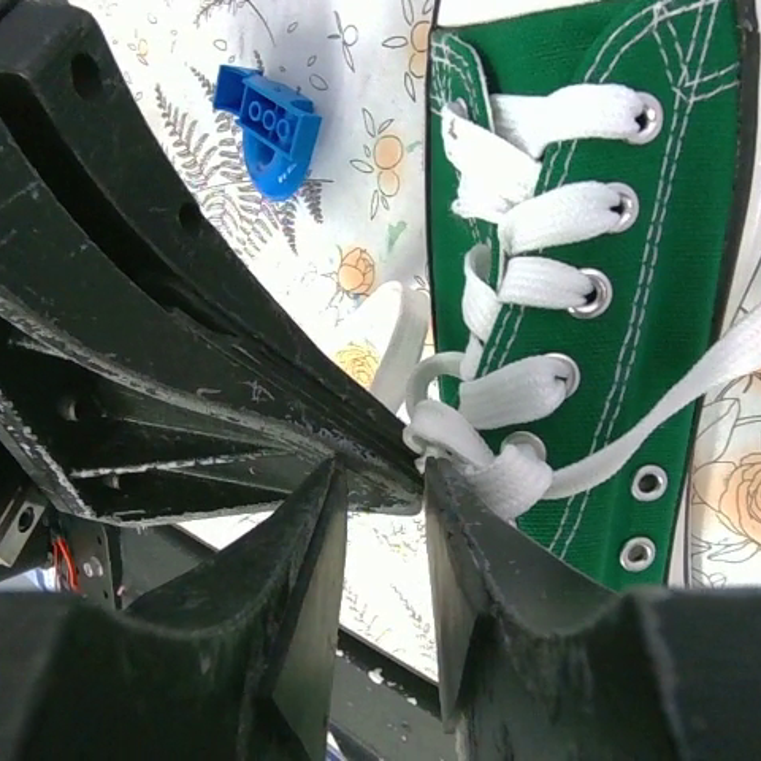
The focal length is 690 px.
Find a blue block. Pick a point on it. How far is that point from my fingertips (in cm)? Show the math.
Where the fingertips would meet: pixel (384, 472), depth ≈ 14.9 cm
Blue block: pixel (276, 114), depth ≈ 23.4 cm
Forward = object depth − fingertip depth = 23.4 − 14.9 = 8.5 cm
Right of the fingertips ≈ -3.7 cm
Down from the fingertips ≈ -11.2 cm
Total distance = √(forward² + right² + down²) = √(8.5² + (-3.7)² + (-11.2)²) = 14.5 cm
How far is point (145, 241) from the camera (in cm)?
12.5
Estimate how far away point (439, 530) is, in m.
0.13
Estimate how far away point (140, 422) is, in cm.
15.2
